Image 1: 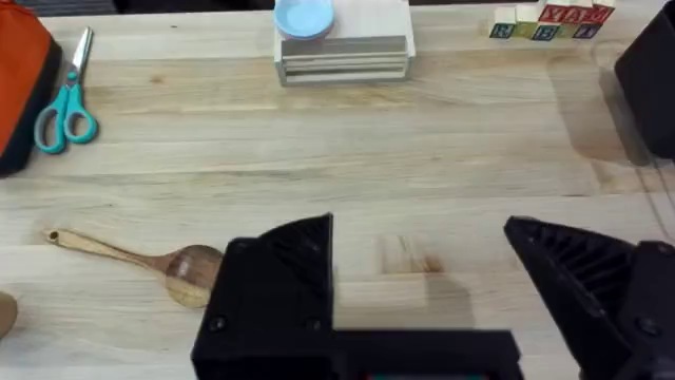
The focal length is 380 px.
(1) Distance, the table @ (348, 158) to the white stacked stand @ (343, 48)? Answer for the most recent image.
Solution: about 15.0 cm
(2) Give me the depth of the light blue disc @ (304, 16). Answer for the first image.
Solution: about 50.5 cm
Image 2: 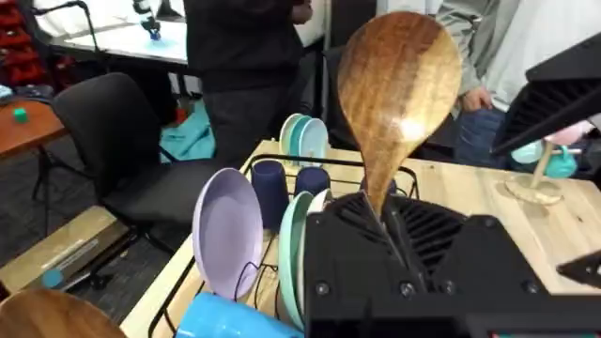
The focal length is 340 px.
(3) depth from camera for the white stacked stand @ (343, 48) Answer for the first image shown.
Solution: about 51.5 cm
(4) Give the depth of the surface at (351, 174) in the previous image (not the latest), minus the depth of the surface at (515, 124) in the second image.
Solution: 23.4 cm
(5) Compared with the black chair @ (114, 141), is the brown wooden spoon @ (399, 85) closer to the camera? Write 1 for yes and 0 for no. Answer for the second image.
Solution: 1
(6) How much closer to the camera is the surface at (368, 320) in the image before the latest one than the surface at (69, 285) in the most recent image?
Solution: 106.3 cm
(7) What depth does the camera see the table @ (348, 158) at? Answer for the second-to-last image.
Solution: about 50.5 cm
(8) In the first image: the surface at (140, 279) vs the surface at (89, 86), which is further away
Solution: the surface at (89, 86)
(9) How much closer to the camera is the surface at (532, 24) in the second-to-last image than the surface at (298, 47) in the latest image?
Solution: 55.3 cm
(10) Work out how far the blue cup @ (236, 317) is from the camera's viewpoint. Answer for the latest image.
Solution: about 37.0 cm
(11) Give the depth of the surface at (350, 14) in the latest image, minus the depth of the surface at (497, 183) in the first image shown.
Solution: 173.3 cm
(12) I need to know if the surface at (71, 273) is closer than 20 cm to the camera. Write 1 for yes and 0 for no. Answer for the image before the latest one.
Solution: 0
